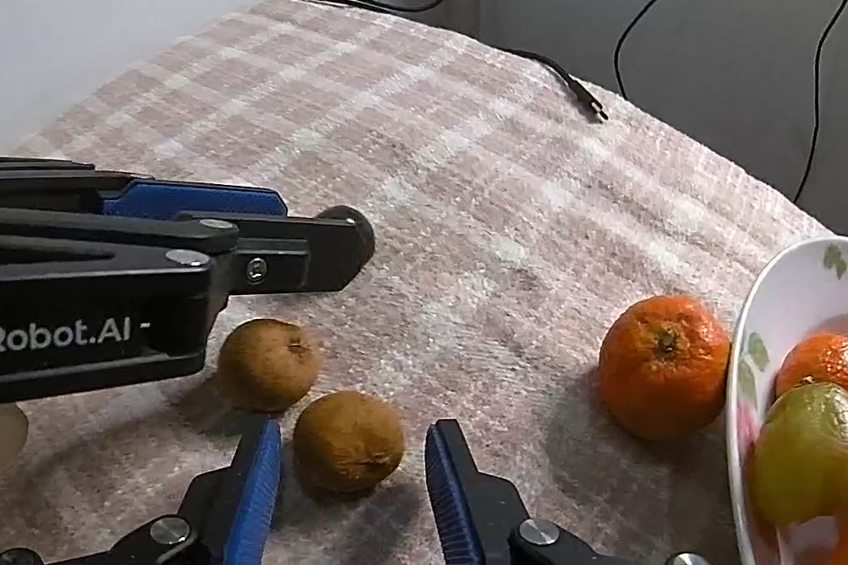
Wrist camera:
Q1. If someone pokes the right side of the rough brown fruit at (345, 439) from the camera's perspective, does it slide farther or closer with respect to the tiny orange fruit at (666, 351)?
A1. farther

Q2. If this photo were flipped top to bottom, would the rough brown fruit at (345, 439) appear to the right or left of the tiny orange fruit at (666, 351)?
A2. left

